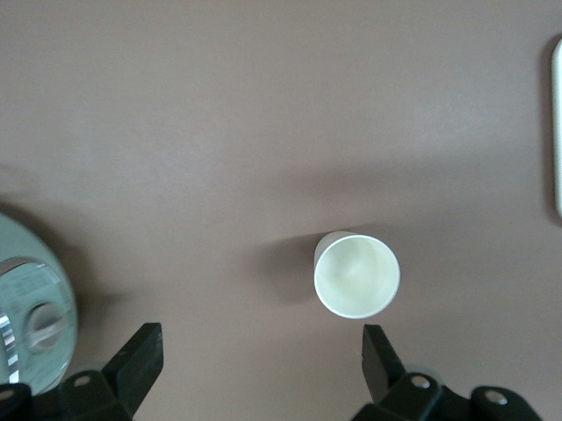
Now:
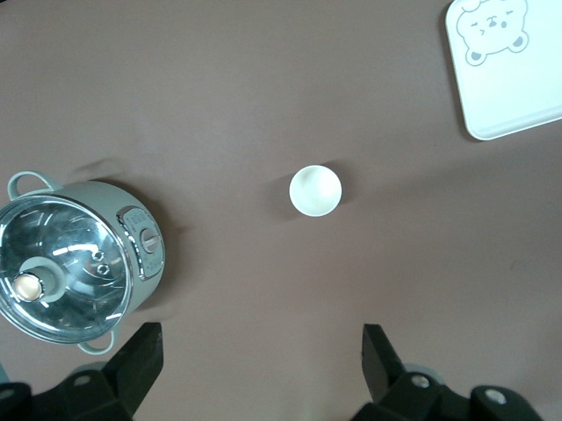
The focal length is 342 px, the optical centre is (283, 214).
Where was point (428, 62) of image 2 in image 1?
[520, 108]
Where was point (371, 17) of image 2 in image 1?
[454, 30]
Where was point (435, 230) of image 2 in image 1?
[495, 341]
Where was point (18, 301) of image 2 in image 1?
out of view
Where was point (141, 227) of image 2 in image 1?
[34, 302]
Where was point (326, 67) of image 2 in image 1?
[381, 87]
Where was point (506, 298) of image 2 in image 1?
out of view
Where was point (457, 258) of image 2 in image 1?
[518, 383]
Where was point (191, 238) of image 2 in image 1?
[128, 314]
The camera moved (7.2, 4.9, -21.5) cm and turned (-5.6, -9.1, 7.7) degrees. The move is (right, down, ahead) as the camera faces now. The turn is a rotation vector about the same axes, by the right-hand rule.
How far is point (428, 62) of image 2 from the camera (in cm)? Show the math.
In image 1: (520, 108)
Lens distortion: small
With the camera's turn undone = (520, 108) rotated by (5.6, 9.1, -7.7) degrees = (602, 11)
Disparity in x = 602 − 428 = 174 px
Pixels from centre = 602 − 283 = 319 px
Depth = (focal length × move right − pixels from centre × move ahead) / disparity = (342 × 7.2 − 319 × (-21.5)) / 174 = (2462.4 − (-6858.5)) / 174 = 9320.9 / 174 = 53.6 cm
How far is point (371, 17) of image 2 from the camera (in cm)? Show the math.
In image 1: (454, 30)
Lens distortion: small
With the camera's turn undone = (454, 30) rotated by (5.6, 9.1, -7.7) degrees = (509, -67)
Disparity in x = 509 − 371 = 138 px
Pixels from centre = 509 − 283 = 226 px
Depth = (focal length × move right − pixels from centre × move ahead) / disparity = (342 × 7.2 − 226 × (-21.5)) / 138 = (2462.4 − (-4859)) / 138 = 7321.4 / 138 = 53.1 cm
